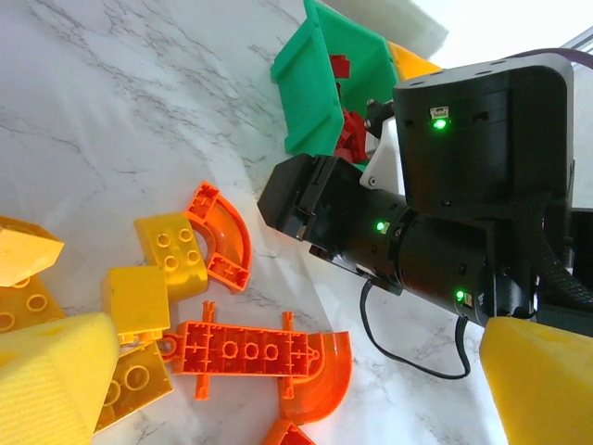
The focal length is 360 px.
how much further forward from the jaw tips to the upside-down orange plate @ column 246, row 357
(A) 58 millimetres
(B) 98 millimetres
B

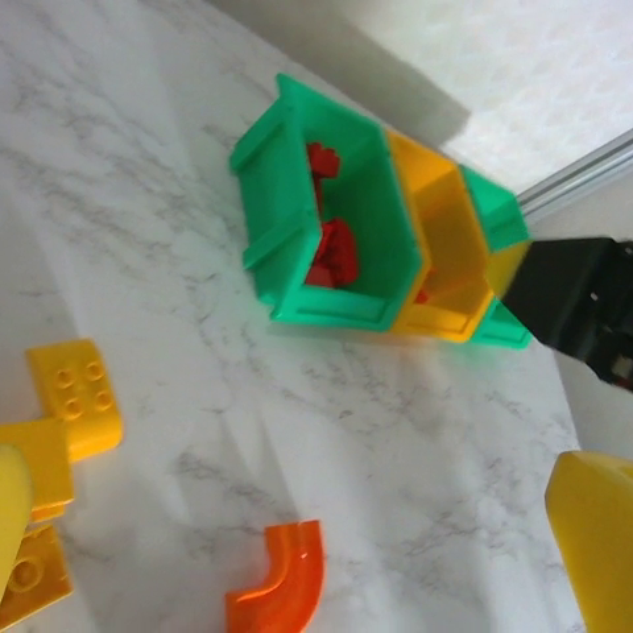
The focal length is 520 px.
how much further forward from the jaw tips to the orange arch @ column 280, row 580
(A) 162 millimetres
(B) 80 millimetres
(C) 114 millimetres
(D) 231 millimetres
C

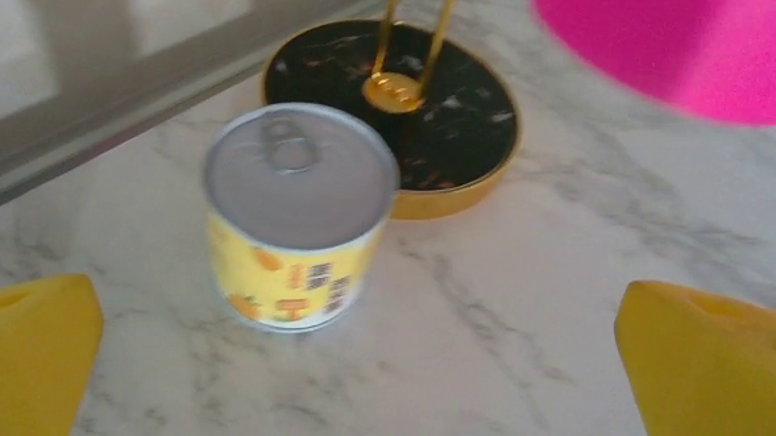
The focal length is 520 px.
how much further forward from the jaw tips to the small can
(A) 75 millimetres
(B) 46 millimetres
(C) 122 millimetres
A

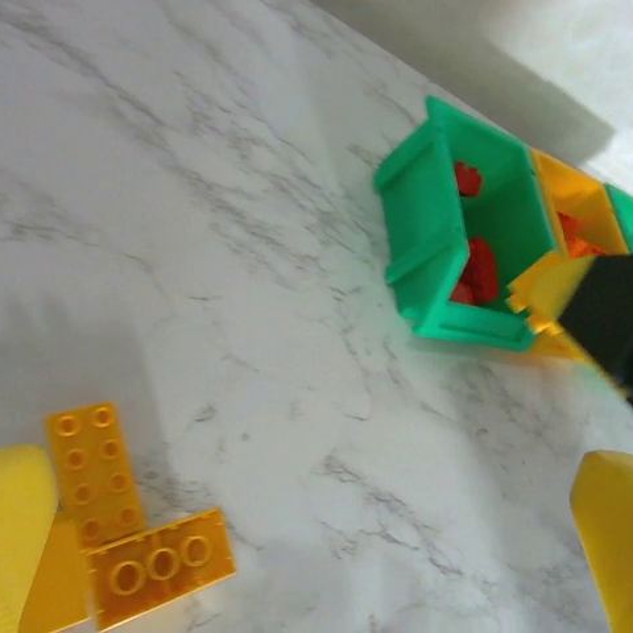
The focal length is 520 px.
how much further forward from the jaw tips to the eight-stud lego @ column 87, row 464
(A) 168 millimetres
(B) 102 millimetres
B

